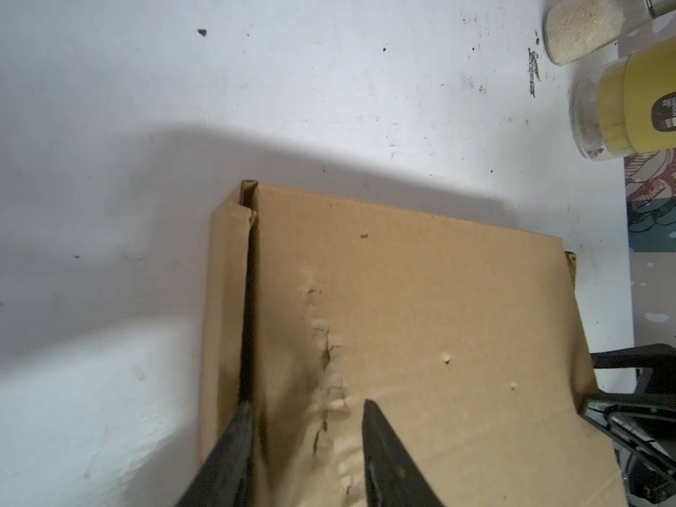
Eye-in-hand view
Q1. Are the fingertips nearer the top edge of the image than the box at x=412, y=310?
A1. no

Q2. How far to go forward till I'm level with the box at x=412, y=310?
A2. roughly 5.1 cm

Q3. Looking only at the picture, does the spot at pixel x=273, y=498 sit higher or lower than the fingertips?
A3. lower

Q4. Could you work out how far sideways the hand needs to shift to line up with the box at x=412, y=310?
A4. right by 5.3 cm

